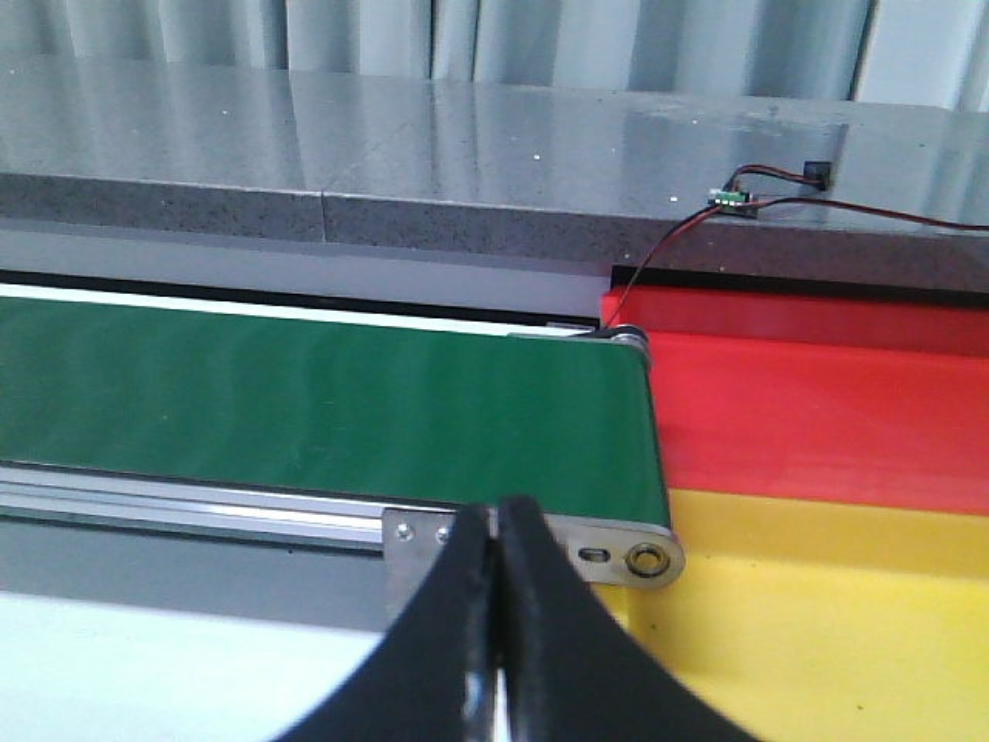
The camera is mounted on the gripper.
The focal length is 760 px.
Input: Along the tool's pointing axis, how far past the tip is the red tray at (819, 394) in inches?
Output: 14.5
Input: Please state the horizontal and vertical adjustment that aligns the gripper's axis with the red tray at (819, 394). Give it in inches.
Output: 8.4 to the right / 5.2 down
